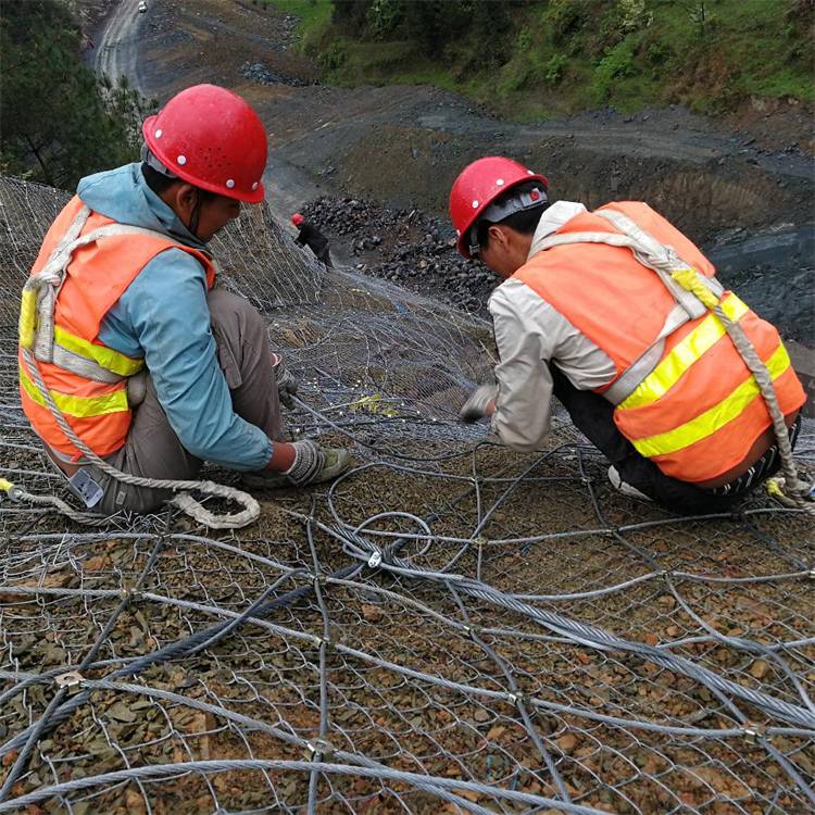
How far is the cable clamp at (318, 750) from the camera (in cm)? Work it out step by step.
Endpoints: (306, 749), (333, 749)
Physical span ≈ 6.1 cm
Span in pixels = 333 − 306 = 27 px
Focal length ≈ 660 px
Depth = focal length × physical span / span in pixels = 660 × 6.1 / 27 = 149.1 cm
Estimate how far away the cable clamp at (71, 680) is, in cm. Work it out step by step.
Endpoints: (56, 683), (82, 676)
Physical span ≈ 6.9 cm
Span in pixels = √((82 − 56)² + (683 − 676)²) = 27 px
Depth = focal length × physical span / span in pixels = 660 × 6.9 / 27 = 168.7 cm
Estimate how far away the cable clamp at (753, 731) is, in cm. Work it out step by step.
Endpoints: (741, 730), (765, 730)
Physical span ≈ 6.0 cm
Span in pixels = 765 − 741 = 24 px
Depth = focal length × physical span / span in pixels = 660 × 6.0 / 24 = 165.0 cm
